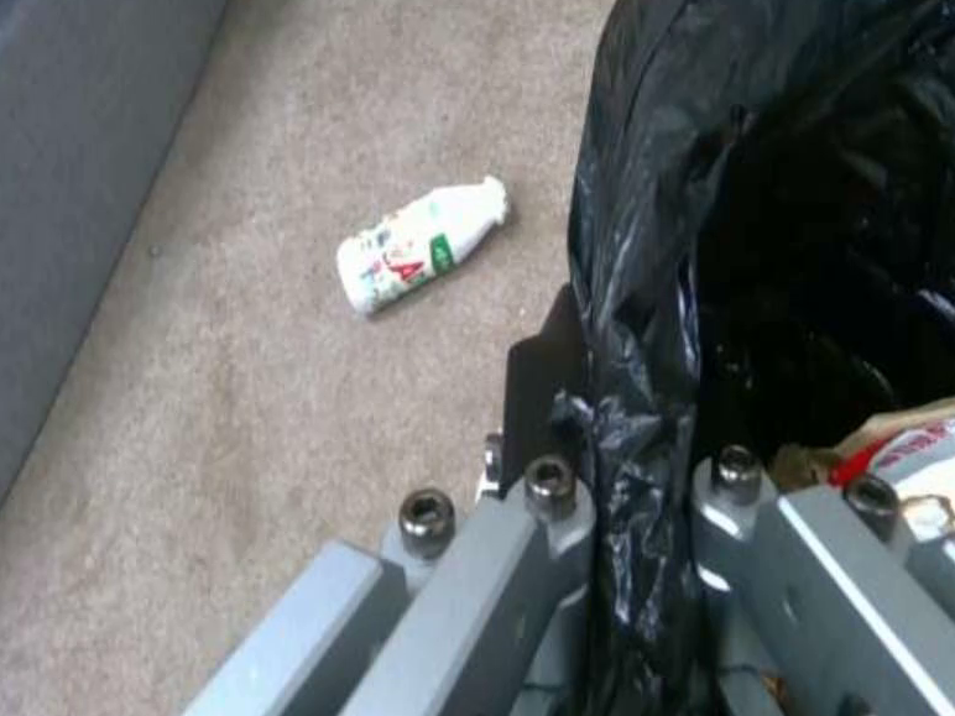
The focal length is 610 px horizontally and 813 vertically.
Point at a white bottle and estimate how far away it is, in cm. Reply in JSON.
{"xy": [417, 242], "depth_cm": 49.2}
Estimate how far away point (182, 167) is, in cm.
65.4
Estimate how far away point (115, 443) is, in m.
0.518
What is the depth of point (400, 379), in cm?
49.7
